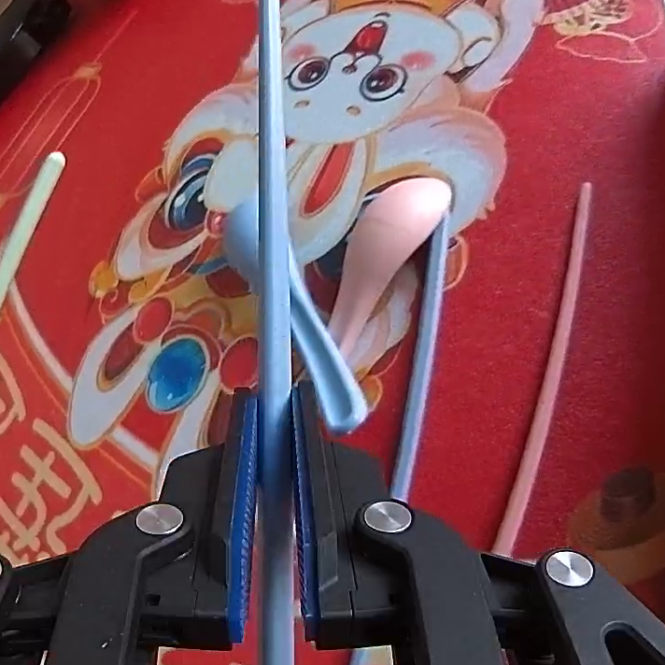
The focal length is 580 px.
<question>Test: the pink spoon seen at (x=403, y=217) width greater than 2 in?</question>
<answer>no</answer>
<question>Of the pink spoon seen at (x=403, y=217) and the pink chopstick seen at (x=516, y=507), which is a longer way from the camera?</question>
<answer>the pink spoon</answer>
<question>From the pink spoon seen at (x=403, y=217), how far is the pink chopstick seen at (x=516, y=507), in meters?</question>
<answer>roughly 0.12 m</answer>
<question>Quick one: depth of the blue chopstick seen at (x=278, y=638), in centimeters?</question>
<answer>roughly 10 cm</answer>
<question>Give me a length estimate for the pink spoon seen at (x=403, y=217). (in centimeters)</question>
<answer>roughly 8 cm</answer>
